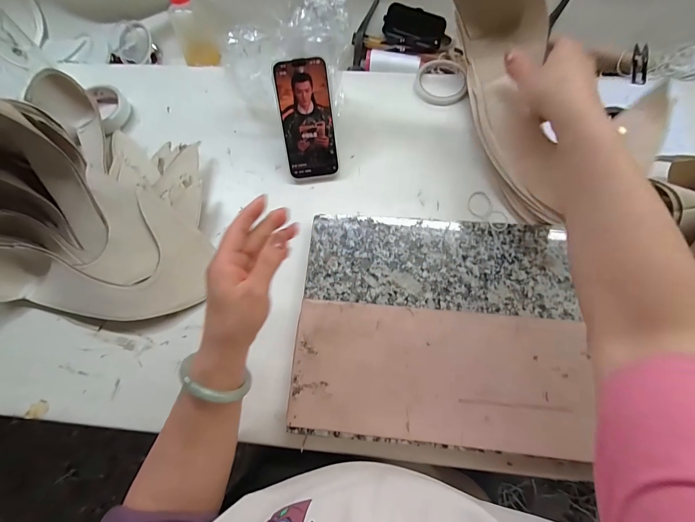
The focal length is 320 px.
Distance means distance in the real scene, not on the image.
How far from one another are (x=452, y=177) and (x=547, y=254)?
17.5cm

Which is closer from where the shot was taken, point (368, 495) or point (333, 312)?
point (368, 495)

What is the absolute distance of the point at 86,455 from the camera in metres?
1.000

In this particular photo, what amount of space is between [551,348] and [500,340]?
0.058 metres

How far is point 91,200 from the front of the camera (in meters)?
0.427

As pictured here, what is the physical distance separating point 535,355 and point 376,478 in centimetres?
22.9

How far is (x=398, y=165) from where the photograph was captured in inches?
19.98

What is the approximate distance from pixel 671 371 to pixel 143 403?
1.709 ft

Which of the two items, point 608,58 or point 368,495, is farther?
point 608,58

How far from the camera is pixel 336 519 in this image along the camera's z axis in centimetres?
23.8

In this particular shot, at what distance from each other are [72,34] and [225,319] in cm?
91.2

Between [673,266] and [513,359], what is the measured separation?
182 mm

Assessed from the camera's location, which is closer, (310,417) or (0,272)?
(310,417)

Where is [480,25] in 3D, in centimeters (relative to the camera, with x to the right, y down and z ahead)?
(17.1, -30.3, 40.5)

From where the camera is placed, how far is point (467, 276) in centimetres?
40.9

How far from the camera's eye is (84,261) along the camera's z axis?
16.63 inches

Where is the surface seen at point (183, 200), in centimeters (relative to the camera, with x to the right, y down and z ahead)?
(-24.0, -8.8, 45.9)

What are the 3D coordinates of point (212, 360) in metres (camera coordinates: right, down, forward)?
(-0.119, 0.088, 0.279)

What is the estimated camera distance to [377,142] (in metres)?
0.524

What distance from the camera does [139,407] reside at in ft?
1.314

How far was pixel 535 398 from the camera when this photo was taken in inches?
13.96

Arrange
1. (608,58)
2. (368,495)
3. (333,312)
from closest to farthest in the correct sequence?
(368,495)
(333,312)
(608,58)

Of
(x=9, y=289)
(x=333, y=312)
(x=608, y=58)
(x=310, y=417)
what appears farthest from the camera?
(x=608, y=58)
